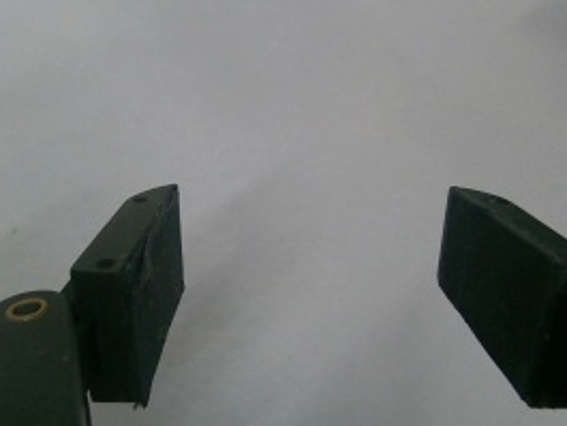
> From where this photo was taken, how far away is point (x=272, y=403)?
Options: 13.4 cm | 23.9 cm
13.4 cm
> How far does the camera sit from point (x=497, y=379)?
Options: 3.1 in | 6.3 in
6.3 in
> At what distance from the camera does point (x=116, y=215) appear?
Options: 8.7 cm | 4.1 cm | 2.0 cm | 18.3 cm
8.7 cm
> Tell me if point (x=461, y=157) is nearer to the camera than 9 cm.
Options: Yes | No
No
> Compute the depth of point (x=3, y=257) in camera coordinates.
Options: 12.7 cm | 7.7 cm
12.7 cm
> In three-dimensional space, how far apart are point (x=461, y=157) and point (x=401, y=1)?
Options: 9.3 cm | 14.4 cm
9.3 cm
